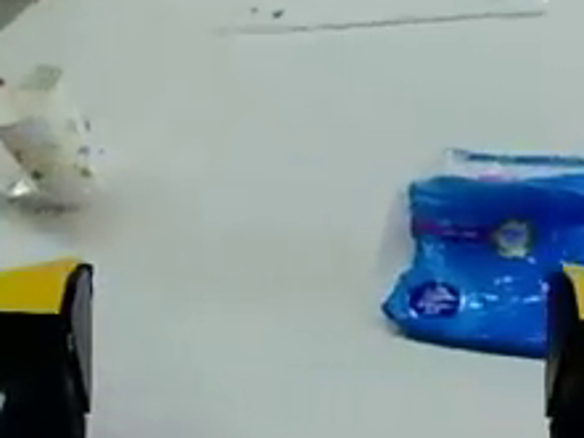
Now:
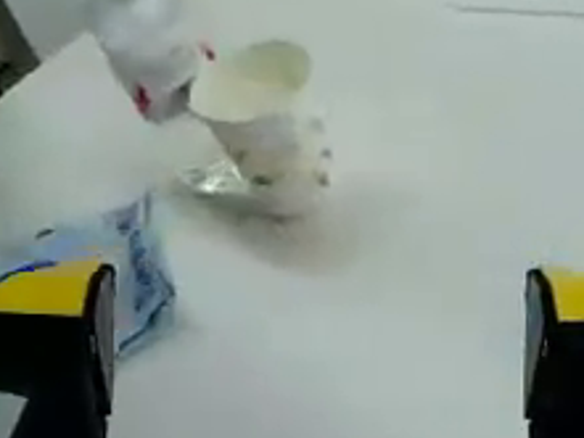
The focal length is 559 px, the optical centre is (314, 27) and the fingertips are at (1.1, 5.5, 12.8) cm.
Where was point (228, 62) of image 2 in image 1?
[14, 85]
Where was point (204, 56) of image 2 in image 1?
out of view
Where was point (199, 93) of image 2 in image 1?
out of view
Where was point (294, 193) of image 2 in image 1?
[68, 186]
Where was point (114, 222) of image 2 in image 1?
out of view
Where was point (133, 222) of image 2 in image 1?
out of view
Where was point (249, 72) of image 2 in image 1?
[24, 89]
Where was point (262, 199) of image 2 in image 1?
[47, 194]
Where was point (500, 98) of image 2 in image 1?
[237, 100]
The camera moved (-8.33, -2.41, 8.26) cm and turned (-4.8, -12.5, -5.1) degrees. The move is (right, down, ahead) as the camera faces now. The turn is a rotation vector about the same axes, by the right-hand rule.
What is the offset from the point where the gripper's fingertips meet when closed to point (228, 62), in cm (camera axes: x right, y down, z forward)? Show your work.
Match in image 1: (14, 85)
Lens distortion: too large to triangulate
Depth: about 30.9 cm
Right of the camera = (x - centre x) * depth / focal length = (228 - 314) * 30.9 / 559 = -4.8 cm
Down from the camera = (y - centre y) * depth / focal length = (62 - 27) * 30.9 / 559 = 1.9 cm
Offset = (right, down, depth) - fingertips = (-4.8, 1.9, 30.9) - (1.1, 5.5, 12.8) = (-5.9, -3.6, 18.1) cm
Is that point where the fingertips would close? no
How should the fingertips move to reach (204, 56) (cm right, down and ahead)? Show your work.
Match in image 1: out of view, so can't triangulate
Depth: about 30.7 cm
Right of the camera = (x - centre x) * depth / focal length = (204 - 314) * 30.7 / 559 = -6.0 cm
Down from the camera = (y - centre y) * depth / focal length = (56 - 27) * 30.7 / 559 = 1.6 cm
Offset = (right, down, depth) - fingertips = (-6.0, 1.6, 30.7) - (1.1, 5.5, 12.8) = (-7.1, -3.9, 17.9) cm
Is that point where the fingertips would close? no
